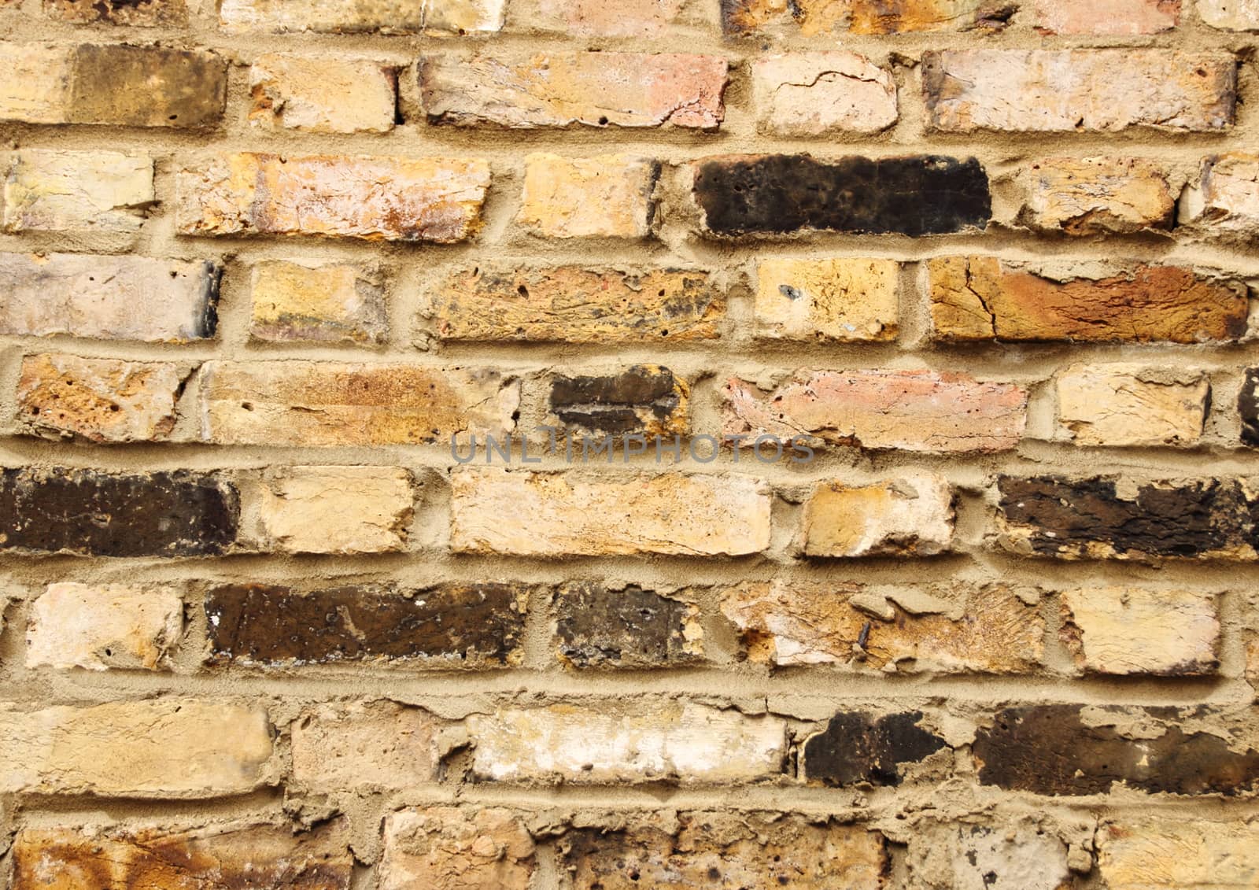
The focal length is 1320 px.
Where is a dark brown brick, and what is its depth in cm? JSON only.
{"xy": [367, 625], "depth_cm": 90.9}
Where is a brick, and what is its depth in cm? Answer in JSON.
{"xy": [607, 515], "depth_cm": 91.1}
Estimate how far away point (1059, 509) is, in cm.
90.8
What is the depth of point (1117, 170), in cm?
92.4
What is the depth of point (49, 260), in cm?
92.7
